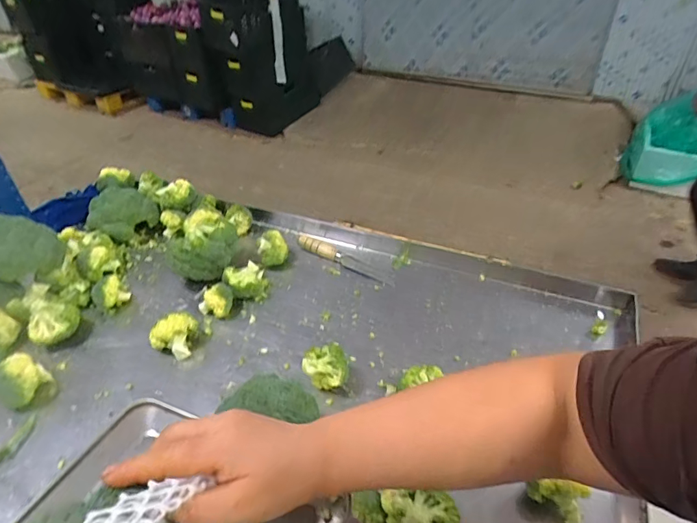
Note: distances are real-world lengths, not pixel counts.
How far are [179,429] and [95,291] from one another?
518mm

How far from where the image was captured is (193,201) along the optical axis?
92.1 cm

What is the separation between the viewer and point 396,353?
661 mm

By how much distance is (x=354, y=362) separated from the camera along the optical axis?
65.0cm

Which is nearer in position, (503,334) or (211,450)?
(211,450)

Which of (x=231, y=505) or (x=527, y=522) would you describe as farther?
(x=527, y=522)

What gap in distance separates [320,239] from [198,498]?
2.113 feet

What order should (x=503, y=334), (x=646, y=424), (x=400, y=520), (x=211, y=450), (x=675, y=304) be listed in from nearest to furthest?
(x=646, y=424)
(x=211, y=450)
(x=400, y=520)
(x=503, y=334)
(x=675, y=304)

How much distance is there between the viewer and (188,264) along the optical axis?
75.0 centimetres

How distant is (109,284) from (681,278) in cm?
255.4

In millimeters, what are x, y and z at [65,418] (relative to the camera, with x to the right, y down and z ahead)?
(-374, 207, 587)

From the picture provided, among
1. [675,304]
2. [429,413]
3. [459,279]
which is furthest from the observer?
[675,304]

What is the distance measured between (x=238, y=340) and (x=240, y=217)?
11.70 inches

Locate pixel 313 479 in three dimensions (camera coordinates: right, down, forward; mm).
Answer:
(-24, 148, 301)

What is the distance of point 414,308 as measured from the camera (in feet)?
2.410

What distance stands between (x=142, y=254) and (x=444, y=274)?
589 millimetres

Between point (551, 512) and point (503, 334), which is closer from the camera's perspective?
point (551, 512)

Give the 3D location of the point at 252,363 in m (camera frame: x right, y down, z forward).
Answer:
(-0.141, 0.151, 0.655)

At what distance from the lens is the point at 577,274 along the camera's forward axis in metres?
2.613

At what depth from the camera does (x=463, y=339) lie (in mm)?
681

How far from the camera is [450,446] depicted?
32.5cm

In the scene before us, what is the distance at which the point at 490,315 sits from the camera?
0.731 m

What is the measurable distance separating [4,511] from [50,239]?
16.43 inches
